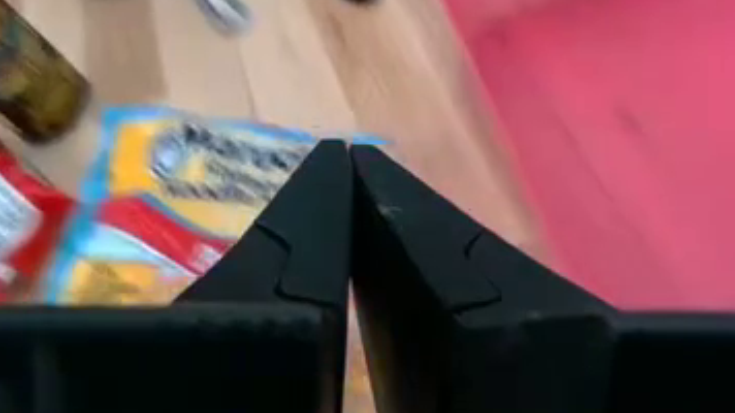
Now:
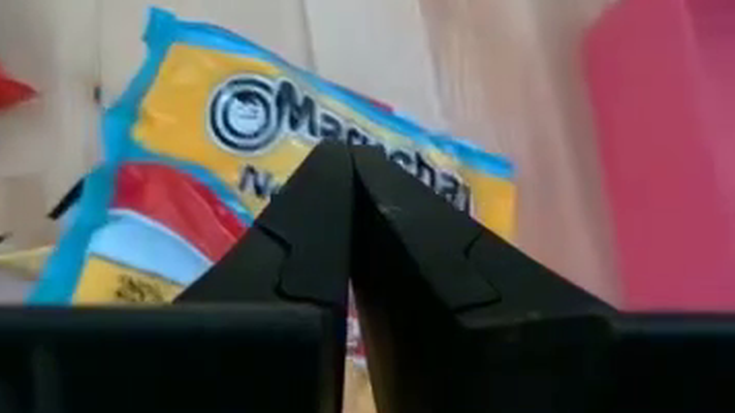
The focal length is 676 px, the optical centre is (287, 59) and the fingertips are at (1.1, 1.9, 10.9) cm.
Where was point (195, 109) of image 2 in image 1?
[138, 159]
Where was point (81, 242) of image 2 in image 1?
[72, 249]
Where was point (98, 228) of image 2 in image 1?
[84, 243]
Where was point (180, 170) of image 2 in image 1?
[133, 197]
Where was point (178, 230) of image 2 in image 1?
[132, 233]
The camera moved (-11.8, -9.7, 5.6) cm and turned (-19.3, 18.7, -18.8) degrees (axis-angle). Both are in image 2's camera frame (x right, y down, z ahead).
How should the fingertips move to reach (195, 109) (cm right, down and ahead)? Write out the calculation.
Same point in image 1: (138, 159)
Lens distortion: small
With the camera's turn undone = (138, 159) rotated by (19.3, -18.7, 18.8) degrees = (-115, -175)
Parallax in x = -115 - 195 = -310 px
Pixels from centre = -115 - 287 = -402 px
Depth = (focal length · move right - pixels from centre · move ahead) / parallax = (676 · (-11.8) - (-402) · 5.6) / (-310) = (-7976.8 - (-2251.2)) / (-310) = -5725.6 / (-310) = 18.5 cm
Right of the camera = (x - centre x) · depth / focal length = (195 - 287) · 18.5 / 676 = -2.5 cm
Down from the camera = (y - centre y) · depth / focal length = (109 - 59) · 18.5 / 676 = 1.4 cm
Offset = (right, down, depth) - fingertips = (-2.5, 1.4, 18.5) - (1.1, 1.9, 10.9) = (-3.6, -0.5, 7.6) cm
If I closed now, would that point be between the fingertips? no
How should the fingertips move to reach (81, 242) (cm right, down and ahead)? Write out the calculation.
Same point in image 1: (72, 249)
Lens distortion: small
With the camera's turn undone = (72, 249) rotated by (19.3, -18.7, 18.8) degrees = (-222, -101)
Parallax in y = -101 - 242 = -343 px
Pixels from centre = -101 - 59 = -160 px
Depth = (focal length · move down - pixels from centre · move ahead) / parallax = (676 · (-9.7) - (-160) · 5.6) / (-343) = (-6557.2 - (-896)) / (-343) = -5661.2 / (-343) = 16.5 cm
Right of the camera = (x - centre x) · depth / focal length = (81 - 287) · 16.5 / 676 = -5.0 cm
Down from the camera = (y - centre y) · depth / focal length = (242 - 59) · 16.5 / 676 = 4.5 cm
Offset = (right, down, depth) - fingertips = (-5.0, 4.5, 16.5) - (1.1, 1.9, 10.9) = (-6.1, 2.6, 5.6) cm
If I closed now, would that point be between the fingertips? no
